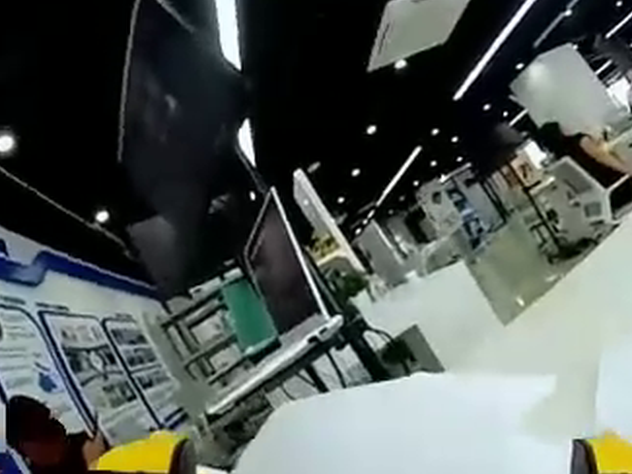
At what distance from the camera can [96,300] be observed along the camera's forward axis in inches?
135.29

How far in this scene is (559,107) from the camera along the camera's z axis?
470.9 centimetres

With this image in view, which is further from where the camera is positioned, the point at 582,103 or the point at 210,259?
the point at 582,103

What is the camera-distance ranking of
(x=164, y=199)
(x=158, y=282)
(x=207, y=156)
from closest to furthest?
(x=207, y=156) < (x=164, y=199) < (x=158, y=282)

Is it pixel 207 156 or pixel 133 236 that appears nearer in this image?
pixel 207 156

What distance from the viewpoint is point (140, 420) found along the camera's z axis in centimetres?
283.4

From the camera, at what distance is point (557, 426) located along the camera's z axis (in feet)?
0.78

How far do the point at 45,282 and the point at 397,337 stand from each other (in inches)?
102.11

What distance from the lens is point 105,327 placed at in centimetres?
331.7

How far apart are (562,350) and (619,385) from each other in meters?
0.12

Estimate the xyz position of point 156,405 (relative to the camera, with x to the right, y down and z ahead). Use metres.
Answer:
(-1.504, 1.487, 3.320)

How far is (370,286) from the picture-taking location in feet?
10.77

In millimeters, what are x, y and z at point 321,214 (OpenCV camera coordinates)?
(49, -194, 3566)

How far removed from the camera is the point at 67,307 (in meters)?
2.78

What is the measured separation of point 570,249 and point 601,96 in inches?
96.57

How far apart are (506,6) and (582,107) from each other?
76.62 inches

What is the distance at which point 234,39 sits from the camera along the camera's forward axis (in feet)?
7.39

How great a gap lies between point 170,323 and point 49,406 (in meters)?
3.11

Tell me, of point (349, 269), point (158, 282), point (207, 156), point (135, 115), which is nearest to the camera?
point (207, 156)

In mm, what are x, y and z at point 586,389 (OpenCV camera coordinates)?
(209, 120, 254)

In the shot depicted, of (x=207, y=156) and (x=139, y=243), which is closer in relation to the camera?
(x=207, y=156)

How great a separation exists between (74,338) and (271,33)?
8.864ft

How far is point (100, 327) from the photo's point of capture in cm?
318.2
